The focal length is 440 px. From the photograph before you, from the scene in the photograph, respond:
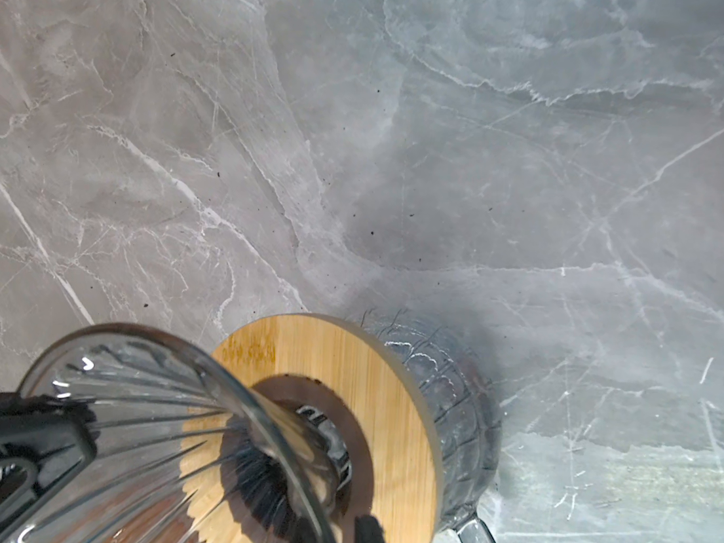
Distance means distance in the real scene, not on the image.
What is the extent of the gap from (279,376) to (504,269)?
0.13 m

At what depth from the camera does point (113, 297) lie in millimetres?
325

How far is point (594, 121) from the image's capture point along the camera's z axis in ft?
0.71

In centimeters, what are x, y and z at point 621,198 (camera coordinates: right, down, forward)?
(12.2, -3.2, 21.3)

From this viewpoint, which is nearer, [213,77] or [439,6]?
[439,6]

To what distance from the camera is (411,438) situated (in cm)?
13.4

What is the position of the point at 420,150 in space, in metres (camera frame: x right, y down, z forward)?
(0.032, -0.062, 0.247)

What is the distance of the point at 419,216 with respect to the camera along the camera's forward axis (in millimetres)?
246

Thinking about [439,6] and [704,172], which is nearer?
[704,172]

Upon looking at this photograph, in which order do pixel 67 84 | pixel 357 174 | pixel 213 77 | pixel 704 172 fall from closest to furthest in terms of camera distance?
pixel 704 172
pixel 357 174
pixel 213 77
pixel 67 84

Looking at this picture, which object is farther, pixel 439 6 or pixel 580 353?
pixel 439 6

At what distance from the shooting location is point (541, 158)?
22.5 centimetres

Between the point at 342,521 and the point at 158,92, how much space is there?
29.6 cm

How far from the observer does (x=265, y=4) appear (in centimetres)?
28.4

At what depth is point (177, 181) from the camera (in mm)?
307

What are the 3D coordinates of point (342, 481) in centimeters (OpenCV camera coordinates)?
(-0.7, 6.3, 14.1)

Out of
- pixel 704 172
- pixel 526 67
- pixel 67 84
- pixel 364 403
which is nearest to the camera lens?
pixel 364 403

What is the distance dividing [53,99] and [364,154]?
0.905 feet

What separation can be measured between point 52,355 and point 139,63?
267 mm

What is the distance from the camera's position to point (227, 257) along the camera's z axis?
0.952 feet

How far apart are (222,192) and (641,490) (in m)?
0.28

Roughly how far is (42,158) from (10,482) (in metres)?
0.33

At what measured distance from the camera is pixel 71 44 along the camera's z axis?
34.6 centimetres
